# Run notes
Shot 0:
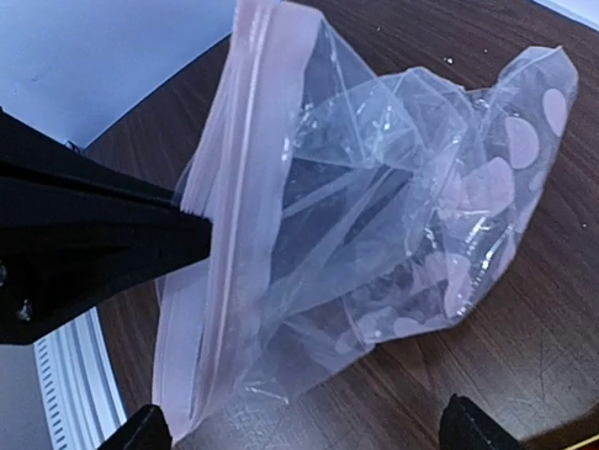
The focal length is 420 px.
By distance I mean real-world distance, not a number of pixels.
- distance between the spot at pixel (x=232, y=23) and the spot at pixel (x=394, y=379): 0.665m
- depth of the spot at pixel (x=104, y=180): 0.106m
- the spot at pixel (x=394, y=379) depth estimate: 0.313m
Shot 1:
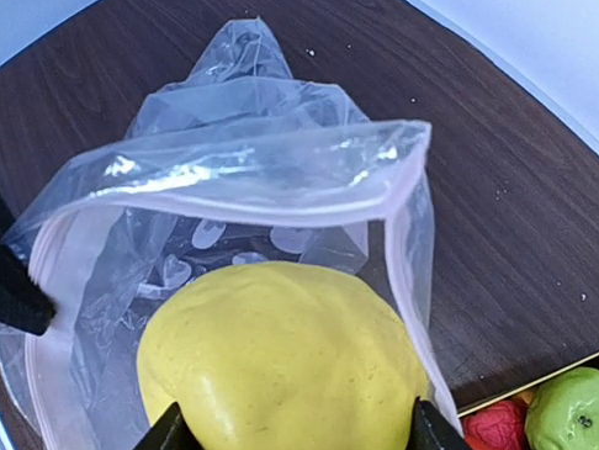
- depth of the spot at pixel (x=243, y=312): 0.085m
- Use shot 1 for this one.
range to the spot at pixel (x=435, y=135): 0.423m
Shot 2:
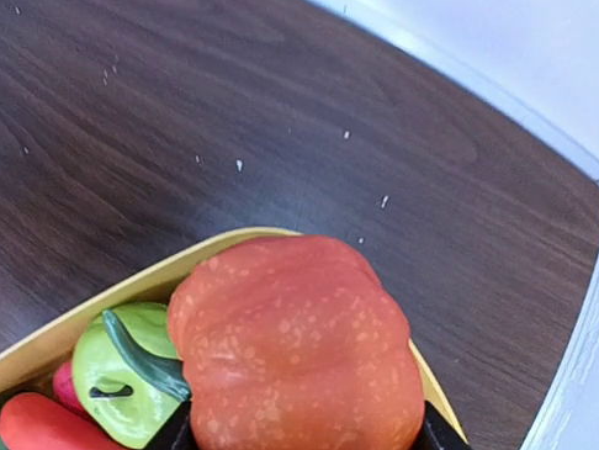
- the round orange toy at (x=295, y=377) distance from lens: 0.074m
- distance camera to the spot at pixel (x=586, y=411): 0.299m
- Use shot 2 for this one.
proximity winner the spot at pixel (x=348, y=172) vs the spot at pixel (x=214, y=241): the spot at pixel (x=214, y=241)
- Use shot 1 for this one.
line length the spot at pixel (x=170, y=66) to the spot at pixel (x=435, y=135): 0.331m
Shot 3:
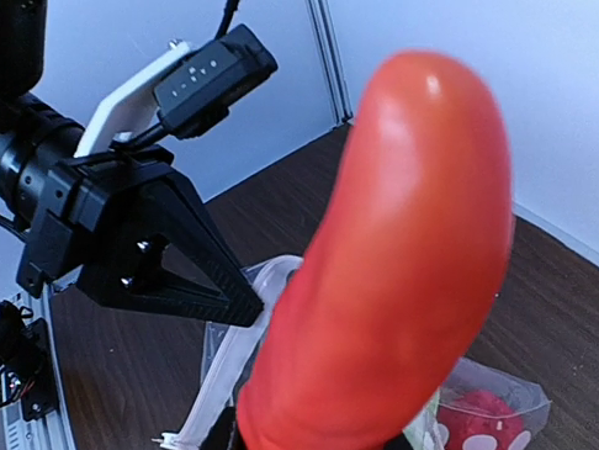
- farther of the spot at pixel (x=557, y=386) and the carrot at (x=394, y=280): the spot at pixel (x=557, y=386)
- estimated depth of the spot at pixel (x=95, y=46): 0.580m
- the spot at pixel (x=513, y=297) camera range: 0.476m
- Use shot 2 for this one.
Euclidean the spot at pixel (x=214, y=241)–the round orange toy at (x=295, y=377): 0.115m
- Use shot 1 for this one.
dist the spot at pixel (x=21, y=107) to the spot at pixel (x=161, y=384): 0.570m
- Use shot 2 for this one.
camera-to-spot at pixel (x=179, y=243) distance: 0.294m
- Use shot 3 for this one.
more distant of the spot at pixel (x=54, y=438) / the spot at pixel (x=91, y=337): the spot at pixel (x=91, y=337)
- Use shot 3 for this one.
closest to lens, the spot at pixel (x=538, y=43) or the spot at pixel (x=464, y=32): the spot at pixel (x=538, y=43)
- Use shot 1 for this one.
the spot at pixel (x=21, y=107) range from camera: 0.481m
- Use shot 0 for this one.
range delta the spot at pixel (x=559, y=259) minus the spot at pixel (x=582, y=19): -0.103m
